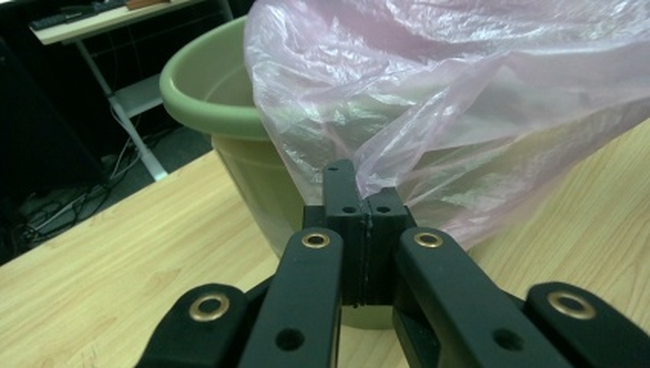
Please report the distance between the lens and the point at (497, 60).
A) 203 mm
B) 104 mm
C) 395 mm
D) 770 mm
B) 104 mm
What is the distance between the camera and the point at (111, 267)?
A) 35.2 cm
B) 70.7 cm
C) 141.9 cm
A) 35.2 cm
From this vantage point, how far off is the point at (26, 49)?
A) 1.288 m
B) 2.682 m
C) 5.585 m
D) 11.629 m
A) 1.288 m
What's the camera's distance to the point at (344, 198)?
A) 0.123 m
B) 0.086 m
B) 0.086 m
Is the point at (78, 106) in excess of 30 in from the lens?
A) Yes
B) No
A) Yes
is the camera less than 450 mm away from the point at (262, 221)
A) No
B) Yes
B) Yes
